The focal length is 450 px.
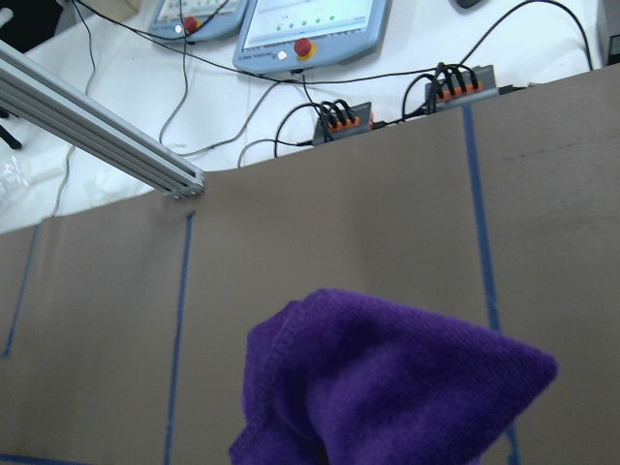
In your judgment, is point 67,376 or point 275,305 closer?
point 275,305

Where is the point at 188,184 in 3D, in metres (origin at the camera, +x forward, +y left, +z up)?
(0.640, 0.175, 0.067)

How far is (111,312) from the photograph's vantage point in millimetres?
679

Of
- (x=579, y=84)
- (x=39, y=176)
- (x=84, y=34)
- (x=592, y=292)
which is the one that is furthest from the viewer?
(x=84, y=34)

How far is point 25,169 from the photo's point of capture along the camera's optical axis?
1.156 m

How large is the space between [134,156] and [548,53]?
0.551m

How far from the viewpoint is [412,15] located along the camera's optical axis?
0.713 metres

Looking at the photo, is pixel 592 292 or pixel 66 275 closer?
pixel 592 292

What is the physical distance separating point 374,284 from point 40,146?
1.061 m

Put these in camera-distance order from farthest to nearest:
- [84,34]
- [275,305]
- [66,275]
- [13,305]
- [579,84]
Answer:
[84,34]
[13,305]
[66,275]
[275,305]
[579,84]

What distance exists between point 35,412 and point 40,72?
527 mm

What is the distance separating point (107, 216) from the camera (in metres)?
0.761

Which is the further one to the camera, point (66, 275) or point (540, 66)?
point (66, 275)

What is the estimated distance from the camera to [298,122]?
76.0 centimetres

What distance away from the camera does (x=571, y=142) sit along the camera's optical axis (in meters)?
0.440

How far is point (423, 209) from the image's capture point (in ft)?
1.612

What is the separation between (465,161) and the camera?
48.6 cm

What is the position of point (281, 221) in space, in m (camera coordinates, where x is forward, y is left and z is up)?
(0.580, 0.039, 0.013)

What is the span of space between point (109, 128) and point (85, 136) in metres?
0.031

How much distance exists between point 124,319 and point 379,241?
0.404 meters

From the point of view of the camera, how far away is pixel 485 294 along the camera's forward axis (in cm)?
43.3

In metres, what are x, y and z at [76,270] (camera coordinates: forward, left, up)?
(0.756, 0.397, -0.067)

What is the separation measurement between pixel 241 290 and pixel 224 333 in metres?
0.059
